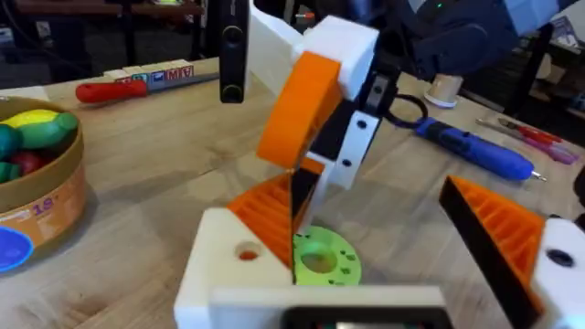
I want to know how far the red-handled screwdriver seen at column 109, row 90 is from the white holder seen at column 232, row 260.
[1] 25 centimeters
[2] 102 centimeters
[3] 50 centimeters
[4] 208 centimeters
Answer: 3
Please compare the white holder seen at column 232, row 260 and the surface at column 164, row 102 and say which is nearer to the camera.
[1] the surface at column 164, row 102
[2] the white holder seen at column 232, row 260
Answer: 2
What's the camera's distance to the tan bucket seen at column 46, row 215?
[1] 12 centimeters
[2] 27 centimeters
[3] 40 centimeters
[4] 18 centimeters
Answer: 2
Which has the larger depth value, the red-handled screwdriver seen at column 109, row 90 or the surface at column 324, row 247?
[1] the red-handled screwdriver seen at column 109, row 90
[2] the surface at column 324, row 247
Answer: 1
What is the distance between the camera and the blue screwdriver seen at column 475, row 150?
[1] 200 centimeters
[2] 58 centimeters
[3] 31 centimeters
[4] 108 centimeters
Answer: 2
